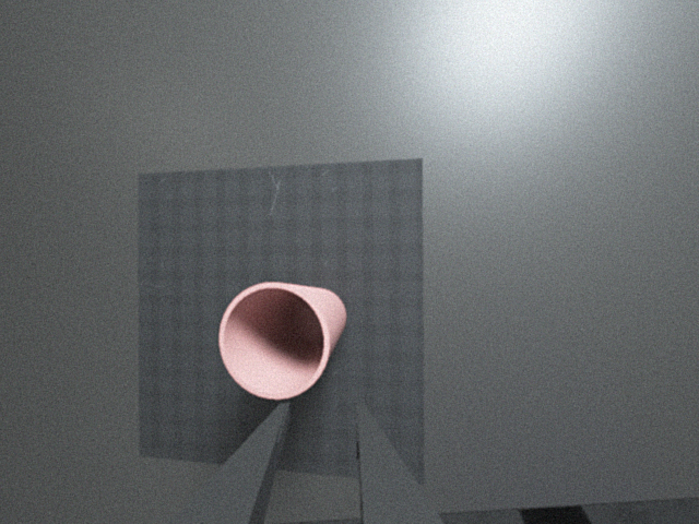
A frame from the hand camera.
The cup at (280, 337) is located 16.0cm from the end effector's fingertips.
The spot at pixel (327, 58) is located 29.9cm from the end effector's fingertips.
The spot at pixel (698, 449) is located 30.7cm from the end effector's fingertips.
The spot at pixel (79, 456) is located 37.1cm from the end effector's fingertips.
